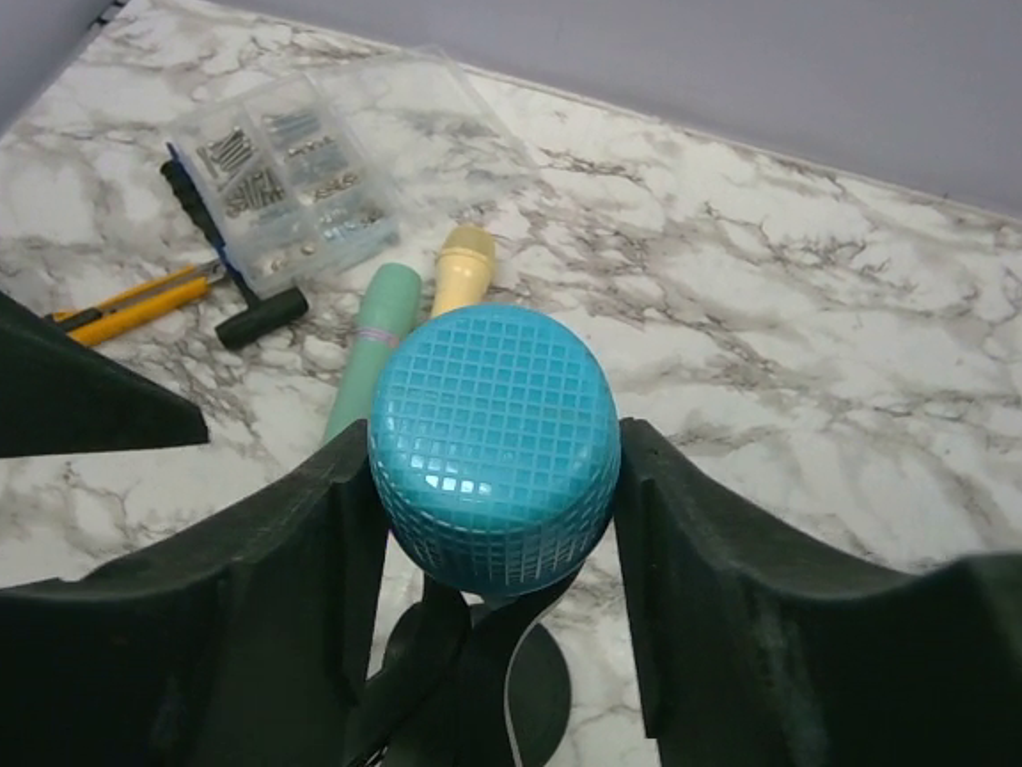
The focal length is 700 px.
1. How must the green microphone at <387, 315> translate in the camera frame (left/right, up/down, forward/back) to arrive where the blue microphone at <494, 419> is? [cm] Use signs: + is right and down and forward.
(10.4, 3.5, -41.7)
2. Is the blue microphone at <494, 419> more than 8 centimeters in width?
nope
